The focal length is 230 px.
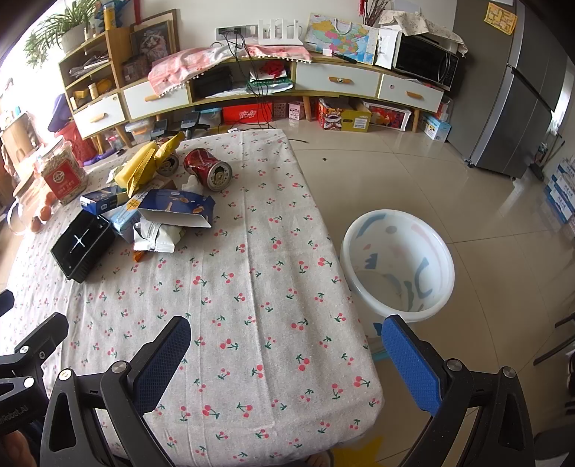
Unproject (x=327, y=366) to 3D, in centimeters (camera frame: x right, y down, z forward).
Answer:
(4.1, 13.4, 20.2)

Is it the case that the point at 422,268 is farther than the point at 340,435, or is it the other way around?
the point at 422,268

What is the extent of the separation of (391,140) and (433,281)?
1.125 m

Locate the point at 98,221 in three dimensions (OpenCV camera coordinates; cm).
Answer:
(-31.7, -2.9, 28.9)

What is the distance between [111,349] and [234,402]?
168 millimetres

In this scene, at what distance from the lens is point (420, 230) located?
13.58 inches

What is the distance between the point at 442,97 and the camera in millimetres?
1068

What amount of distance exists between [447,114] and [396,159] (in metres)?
0.742

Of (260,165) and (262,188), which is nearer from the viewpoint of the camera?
(262,188)

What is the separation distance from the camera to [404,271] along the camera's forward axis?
418 mm

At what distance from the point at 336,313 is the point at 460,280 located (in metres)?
0.660

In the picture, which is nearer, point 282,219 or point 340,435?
point 340,435

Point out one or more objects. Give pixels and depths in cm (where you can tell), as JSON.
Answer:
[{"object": "crushed red can", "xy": [209, 169], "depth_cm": 32.0}, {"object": "long sideboard", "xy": [249, 84], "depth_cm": 98.8}, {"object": "dark blue box", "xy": [176, 207], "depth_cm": 27.4}, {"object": "white pouch", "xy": [156, 235], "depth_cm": 25.8}, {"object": "grey fridge", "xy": [523, 103]}, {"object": "white basin", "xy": [397, 264], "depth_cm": 42.6}]

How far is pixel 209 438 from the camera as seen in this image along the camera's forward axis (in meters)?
0.143

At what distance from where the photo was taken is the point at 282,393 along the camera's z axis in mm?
180

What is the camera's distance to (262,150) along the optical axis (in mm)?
432

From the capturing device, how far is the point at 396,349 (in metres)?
0.084

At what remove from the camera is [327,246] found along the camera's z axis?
0.300 metres
